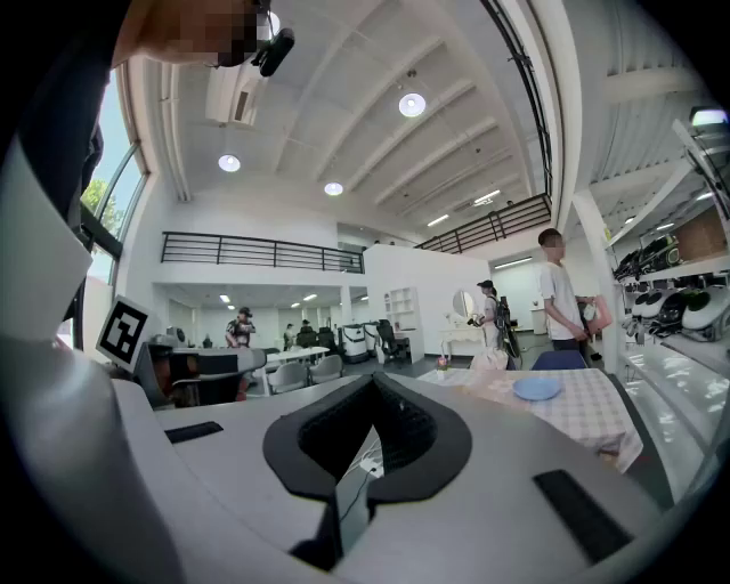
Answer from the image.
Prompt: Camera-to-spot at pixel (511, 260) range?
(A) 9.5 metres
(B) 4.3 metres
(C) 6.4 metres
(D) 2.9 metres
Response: B

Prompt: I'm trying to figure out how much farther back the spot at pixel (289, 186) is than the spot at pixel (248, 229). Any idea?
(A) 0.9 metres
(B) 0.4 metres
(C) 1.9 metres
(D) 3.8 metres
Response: A

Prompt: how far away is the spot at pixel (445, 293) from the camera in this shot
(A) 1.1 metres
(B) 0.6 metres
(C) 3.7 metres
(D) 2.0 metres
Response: C

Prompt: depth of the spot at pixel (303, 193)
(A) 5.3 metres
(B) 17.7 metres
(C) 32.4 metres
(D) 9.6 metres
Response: A

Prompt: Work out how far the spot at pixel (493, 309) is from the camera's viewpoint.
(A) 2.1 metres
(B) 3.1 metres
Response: A

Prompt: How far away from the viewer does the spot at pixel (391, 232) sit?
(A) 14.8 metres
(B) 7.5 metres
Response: B

